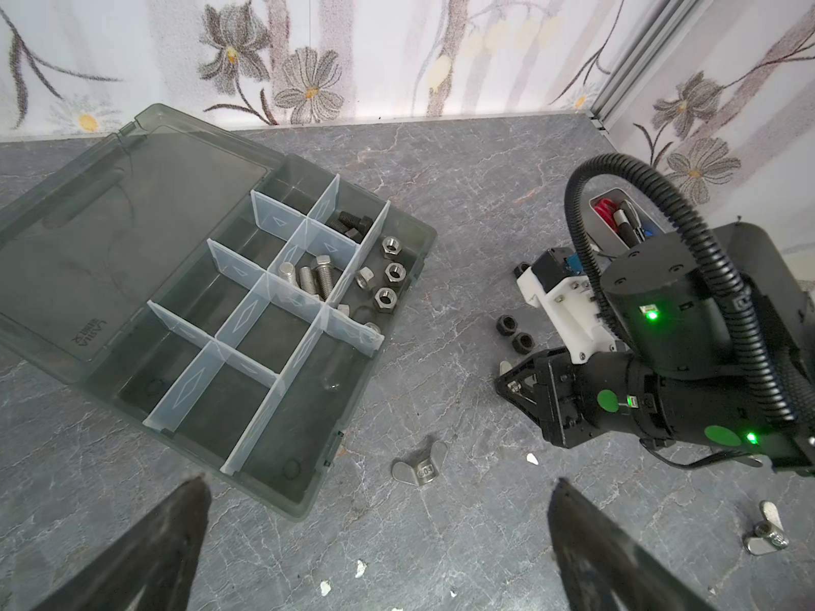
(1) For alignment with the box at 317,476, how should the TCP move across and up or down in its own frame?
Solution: Shift 4.5 cm to the left and 14.7 cm down.
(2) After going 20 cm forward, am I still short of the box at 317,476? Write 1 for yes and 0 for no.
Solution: 0
